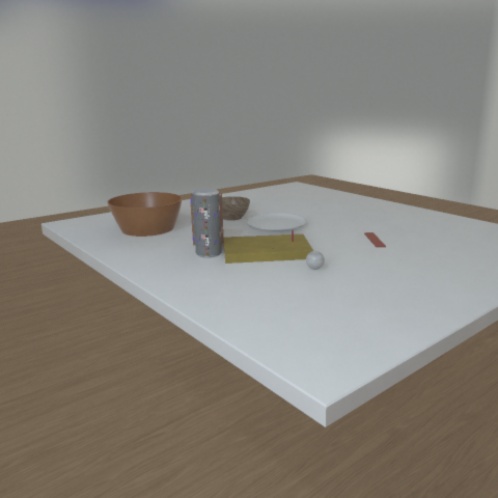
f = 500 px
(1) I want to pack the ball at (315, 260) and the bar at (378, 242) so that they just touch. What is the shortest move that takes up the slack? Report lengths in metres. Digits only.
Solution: 0.175
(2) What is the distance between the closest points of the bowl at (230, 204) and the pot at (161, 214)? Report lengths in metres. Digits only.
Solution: 0.090
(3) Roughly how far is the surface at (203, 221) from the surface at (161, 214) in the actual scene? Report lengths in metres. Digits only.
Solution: 0.195
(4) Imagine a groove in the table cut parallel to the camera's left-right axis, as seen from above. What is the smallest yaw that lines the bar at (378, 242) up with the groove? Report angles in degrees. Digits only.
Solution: 88
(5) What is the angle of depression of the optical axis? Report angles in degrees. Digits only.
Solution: 18
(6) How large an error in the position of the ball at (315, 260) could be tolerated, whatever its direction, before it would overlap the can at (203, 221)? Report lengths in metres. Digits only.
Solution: 0.188
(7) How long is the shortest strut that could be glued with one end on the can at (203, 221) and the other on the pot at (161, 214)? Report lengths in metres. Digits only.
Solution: 0.144
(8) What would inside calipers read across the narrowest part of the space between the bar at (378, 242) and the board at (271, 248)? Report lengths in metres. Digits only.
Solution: 0.149
